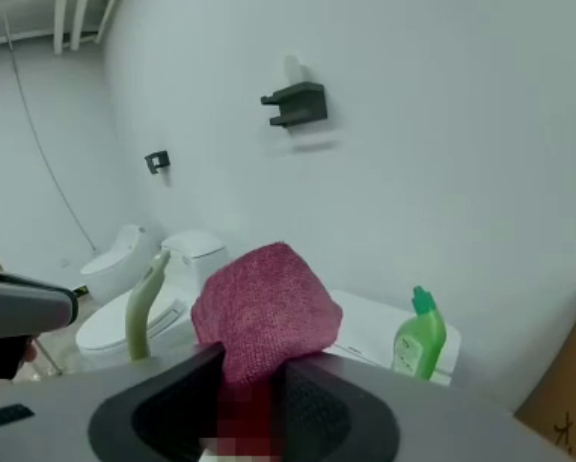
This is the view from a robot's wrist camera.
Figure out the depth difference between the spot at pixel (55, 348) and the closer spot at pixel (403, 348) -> 696 mm
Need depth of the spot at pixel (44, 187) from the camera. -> 1405 mm
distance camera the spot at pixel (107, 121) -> 1799 mm
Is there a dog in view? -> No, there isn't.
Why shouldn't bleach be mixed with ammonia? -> It makes toxic fumes.
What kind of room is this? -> It looks like a bathroom-style space with pale walls, a toilet and a urinal.
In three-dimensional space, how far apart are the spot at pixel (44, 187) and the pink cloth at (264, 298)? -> 2632 mm
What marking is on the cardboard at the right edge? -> It has dark handwritten-looking strokes on it.
